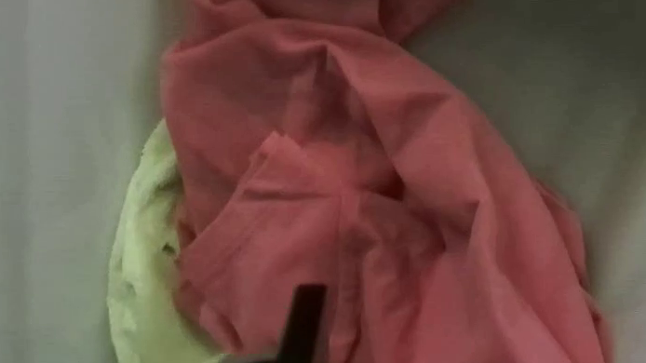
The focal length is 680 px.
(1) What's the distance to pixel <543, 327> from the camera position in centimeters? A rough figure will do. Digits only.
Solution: 23
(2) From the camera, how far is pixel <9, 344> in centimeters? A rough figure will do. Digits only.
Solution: 31
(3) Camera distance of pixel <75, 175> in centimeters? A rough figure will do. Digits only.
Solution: 31
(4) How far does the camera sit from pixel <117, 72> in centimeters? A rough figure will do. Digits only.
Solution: 31
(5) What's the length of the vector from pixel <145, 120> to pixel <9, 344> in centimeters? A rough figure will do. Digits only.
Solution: 12
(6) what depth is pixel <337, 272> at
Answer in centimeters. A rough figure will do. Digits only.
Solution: 29
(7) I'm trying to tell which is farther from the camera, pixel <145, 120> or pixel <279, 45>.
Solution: pixel <145, 120>
